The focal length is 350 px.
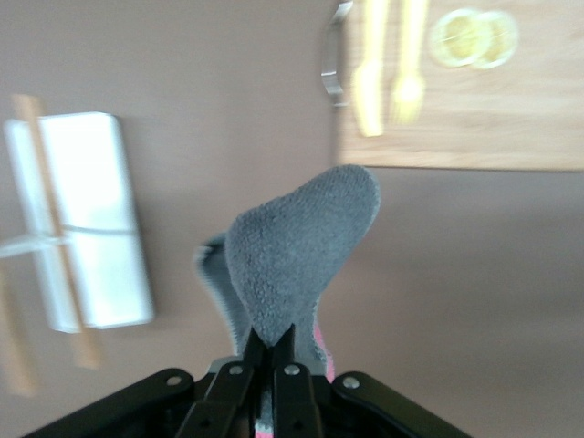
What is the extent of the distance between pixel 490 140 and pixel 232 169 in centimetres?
31.1

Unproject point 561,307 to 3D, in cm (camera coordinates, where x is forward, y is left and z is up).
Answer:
(47.2, -36.0, -11.5)

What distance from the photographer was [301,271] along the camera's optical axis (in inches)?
5.79

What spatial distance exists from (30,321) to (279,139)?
361 millimetres

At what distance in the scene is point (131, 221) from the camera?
0.40 meters

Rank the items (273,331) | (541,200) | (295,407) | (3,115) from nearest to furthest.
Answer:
(295,407)
(273,331)
(3,115)
(541,200)

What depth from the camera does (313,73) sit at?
0.40m

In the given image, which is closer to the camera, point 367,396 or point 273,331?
point 367,396

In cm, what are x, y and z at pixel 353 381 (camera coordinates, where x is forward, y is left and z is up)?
(11.0, -1.8, -5.0)

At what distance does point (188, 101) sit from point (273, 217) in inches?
11.84

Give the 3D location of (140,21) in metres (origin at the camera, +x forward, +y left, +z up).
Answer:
(0.373, 0.165, 0.215)

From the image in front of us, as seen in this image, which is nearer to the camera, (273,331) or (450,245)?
(273,331)

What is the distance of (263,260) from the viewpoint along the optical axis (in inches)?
5.59

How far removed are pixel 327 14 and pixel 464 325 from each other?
41.8cm

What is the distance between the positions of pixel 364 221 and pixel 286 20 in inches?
12.77

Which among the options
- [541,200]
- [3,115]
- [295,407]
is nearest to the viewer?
[295,407]

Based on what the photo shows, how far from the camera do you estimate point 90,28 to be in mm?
370

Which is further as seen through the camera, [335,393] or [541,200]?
[541,200]

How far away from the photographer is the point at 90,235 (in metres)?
0.40

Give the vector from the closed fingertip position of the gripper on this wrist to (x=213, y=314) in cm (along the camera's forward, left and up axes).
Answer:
(26.6, 8.8, -4.9)

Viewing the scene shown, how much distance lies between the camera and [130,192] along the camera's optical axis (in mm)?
399

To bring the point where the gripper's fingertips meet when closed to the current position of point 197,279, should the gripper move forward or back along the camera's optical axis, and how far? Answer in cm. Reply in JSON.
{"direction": "forward", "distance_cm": 25.7}

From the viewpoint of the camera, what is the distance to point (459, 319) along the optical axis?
0.46 meters

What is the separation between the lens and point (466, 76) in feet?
1.34

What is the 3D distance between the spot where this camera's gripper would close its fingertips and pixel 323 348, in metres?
0.02

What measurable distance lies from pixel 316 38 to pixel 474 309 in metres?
0.39

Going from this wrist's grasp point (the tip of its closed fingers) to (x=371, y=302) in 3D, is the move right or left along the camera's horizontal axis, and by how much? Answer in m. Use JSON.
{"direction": "right", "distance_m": 0.107}
